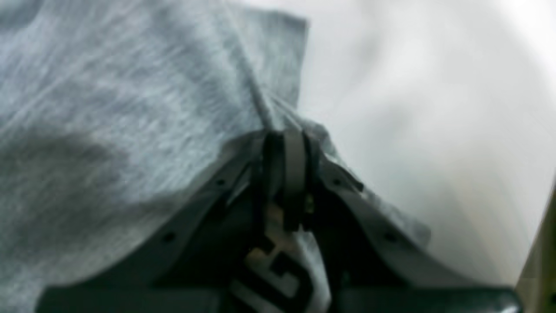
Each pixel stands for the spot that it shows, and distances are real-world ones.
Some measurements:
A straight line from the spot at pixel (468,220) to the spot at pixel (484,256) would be 25 millimeters long.
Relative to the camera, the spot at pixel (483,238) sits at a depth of 145 millimeters.
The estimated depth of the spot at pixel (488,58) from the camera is 164 millimeters.
